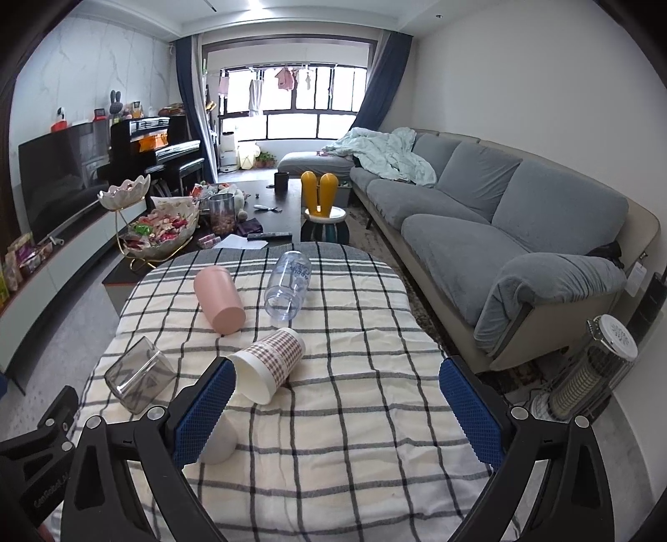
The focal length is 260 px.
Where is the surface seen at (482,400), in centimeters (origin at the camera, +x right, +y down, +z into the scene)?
(5.0, 3.9, 7.2)

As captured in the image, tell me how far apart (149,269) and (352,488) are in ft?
2.606

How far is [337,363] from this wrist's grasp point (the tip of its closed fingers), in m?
0.231

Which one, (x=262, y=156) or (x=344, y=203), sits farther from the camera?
(x=262, y=156)

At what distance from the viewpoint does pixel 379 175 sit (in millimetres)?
1813

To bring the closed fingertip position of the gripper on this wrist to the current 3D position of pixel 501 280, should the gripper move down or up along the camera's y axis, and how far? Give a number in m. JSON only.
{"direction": "up", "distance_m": 0.052}

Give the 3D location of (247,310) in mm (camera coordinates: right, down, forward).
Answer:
(-154, 40, 422)

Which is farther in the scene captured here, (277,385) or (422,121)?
(422,121)

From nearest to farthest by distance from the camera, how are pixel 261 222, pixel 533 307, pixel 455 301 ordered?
pixel 533 307
pixel 455 301
pixel 261 222

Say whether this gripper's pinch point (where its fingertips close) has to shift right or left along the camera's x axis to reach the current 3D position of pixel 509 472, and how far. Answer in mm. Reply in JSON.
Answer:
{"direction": "right", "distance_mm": 42}

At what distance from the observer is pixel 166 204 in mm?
748

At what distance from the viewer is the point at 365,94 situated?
2.563 meters

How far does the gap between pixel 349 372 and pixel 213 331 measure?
22.5cm

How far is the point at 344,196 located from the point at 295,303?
2.129m

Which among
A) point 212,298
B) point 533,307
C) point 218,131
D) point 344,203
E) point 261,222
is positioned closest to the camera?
point 212,298

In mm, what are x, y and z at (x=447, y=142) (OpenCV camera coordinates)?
(948, -1246, 1820)

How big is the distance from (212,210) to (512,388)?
4.371ft

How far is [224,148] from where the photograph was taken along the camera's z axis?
3810mm

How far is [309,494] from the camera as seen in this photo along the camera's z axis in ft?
0.651

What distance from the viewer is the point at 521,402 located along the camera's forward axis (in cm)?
74.0

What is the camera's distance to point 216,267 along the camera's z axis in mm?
398

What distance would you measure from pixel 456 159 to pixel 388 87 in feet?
6.015

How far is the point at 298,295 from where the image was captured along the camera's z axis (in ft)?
1.304

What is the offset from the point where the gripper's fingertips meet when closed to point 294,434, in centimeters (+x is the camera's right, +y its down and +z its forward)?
(-5.0, 13.1, 12.8)

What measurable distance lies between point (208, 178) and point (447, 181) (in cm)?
280.4

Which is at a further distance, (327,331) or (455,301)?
(455,301)

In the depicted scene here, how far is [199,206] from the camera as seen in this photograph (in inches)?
36.03
